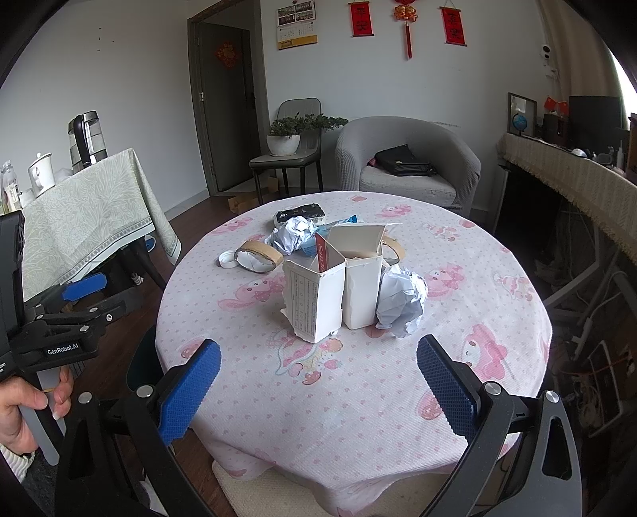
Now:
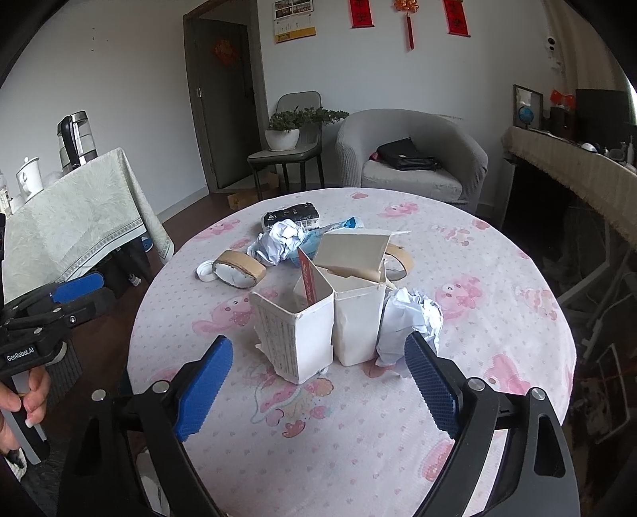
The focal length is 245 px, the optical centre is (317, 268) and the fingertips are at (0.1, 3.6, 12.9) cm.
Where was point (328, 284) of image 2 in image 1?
[341, 255]
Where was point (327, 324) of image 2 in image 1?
[339, 288]
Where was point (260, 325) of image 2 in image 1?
[288, 289]
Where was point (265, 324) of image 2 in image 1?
[293, 287]
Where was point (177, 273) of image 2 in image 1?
[199, 261]
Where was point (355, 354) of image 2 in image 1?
[359, 318]
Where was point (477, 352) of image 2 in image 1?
[459, 322]
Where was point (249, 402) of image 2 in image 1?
[273, 359]
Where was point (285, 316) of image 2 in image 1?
[312, 276]
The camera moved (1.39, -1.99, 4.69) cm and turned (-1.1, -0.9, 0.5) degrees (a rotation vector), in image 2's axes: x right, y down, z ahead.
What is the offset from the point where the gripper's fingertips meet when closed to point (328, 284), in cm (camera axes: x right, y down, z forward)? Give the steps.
Same point in image 1: (341, 255)
Lens distortion: small
With the camera's turn undone = (341, 255) rotated by (1.1, 0.9, -0.5) degrees = (345, 250)
Parallax in y = 250 - 284 = -34 px
Pixels from centre = 250 - 268 = -18 px
Depth = (focal length * move down - pixels from centre * move ahead) / parallax = (245 * (-1.99) - (-18) * 4.69) / (-34) = (-487.55 - (-84.42)) / (-34) = -403.13 / (-34) = 11.9 cm
Right of the camera = (x - centre x) * depth / focal length = (328 - 317) * 11.9 / 245 = 0.5 cm
Down from the camera = (y - centre y) * depth / focal length = (284 - 268) * 11.9 / 245 = 0.8 cm
From the fingertips = (right, down, depth) - fingertips = (0.5, 0.8, 11.9) - (0.1, 3.6, 12.9) = (0.4, -2.8, -1.0) cm
Between the fingers? no
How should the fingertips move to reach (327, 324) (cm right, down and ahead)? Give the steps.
Same point in image 1: (339, 288)
Lens distortion: small
With the camera's turn undone = (339, 288) rotated by (1.1, 0.9, -0.5) degrees = (343, 283)
Parallax in y = 283 - 324 = -41 px
Pixels from centre = 283 - 268 = 15 px
Depth = (focal length * move down - pixels from centre * move ahead) / parallax = (245 * (-1.99) - 15 * 4.69) / (-41) = (-487.55 - 70.35) / (-41) = -557.9 / (-41) = 13.6 cm
Right of the camera = (x - centre x) * depth / focal length = (327 - 317) * 13.6 / 245 = 0.6 cm
Down from the camera = (y - centre y) * depth / focal length = (324 - 268) * 13.6 / 245 = 3.1 cm
From the fingertips = (right, down, depth) - fingertips = (0.6, 3.1, 13.6) - (0.1, 3.6, 12.9) = (0.5, -0.5, 0.7) cm
Between the fingers? maybe
